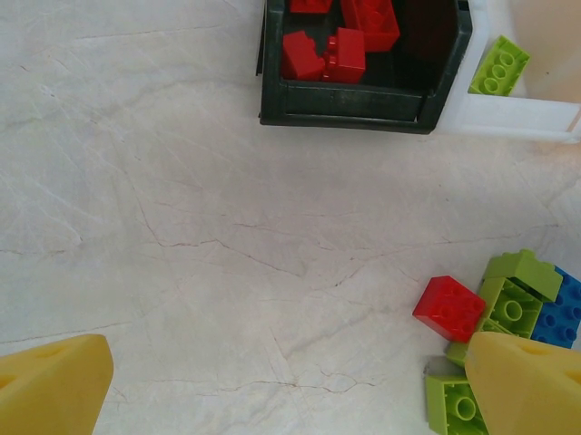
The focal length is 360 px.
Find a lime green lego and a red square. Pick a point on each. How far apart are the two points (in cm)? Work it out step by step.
Lime green lego: at (503, 65), depth ~ 28.7 cm
Red square: at (448, 307), depth ~ 22.7 cm
Difference across the image ~ 19.6 cm
Depth difference = 28.7 - 22.7 = 6.0 cm
Straight-line distance = sqrt(difference across the image**2 + depth difference**2) = sqrt(19.6**2 + 6.0**2) = 20.5 cm
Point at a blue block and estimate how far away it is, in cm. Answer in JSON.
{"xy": [559, 317], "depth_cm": 23.7}
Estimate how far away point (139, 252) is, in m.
0.223
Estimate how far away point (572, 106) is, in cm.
24.8
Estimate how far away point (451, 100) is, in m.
0.230
